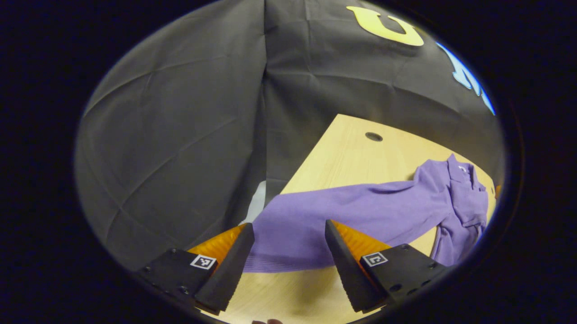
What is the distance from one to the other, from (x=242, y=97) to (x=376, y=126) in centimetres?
63.0

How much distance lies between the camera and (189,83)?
15.08 inches

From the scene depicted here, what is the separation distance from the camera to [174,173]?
1.433ft

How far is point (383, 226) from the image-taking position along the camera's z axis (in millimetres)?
159

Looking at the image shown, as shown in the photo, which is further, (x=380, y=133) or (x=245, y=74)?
(x=245, y=74)

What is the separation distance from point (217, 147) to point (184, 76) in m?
0.41

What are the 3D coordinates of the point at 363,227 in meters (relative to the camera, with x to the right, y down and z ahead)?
(0.106, 0.099, 0.165)

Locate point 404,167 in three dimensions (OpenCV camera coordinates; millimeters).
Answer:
(281, 5, 267)

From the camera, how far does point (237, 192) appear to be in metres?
0.79

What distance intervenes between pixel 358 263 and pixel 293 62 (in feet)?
2.77

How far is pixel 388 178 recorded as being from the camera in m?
0.24

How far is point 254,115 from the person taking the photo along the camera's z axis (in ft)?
2.41

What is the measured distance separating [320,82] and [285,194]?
2.068 ft

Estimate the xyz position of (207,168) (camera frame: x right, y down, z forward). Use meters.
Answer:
(-0.360, 0.014, 0.569)

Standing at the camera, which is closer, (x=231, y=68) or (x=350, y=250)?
(x=350, y=250)

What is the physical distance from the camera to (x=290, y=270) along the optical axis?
12.2 centimetres

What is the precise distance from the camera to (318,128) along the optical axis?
0.72 m

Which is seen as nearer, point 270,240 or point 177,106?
point 270,240

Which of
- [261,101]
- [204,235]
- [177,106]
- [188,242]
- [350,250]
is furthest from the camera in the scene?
[261,101]

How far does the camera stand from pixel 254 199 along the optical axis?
41.46 inches

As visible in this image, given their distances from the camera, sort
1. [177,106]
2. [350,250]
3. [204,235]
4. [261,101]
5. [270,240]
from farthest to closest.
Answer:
[261,101], [204,235], [177,106], [270,240], [350,250]

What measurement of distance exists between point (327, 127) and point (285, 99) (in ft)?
0.95

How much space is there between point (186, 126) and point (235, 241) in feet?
1.82
